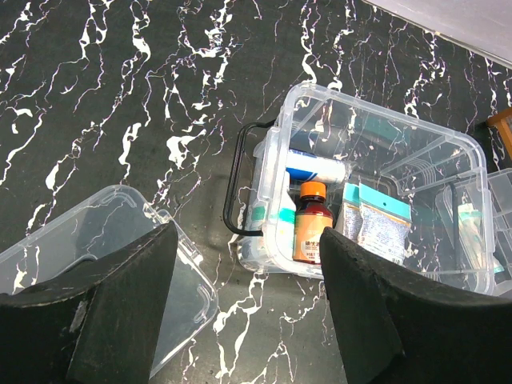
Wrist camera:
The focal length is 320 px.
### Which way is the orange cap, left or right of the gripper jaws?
For alignment with the orange cap, the direction of travel is right.

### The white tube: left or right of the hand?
To grasp the white tube, the jaws have to slide right.

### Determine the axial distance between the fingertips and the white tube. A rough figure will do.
The approach-axis offset between the TCP and the white tube is 17 cm.

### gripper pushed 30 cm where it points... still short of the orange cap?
No.

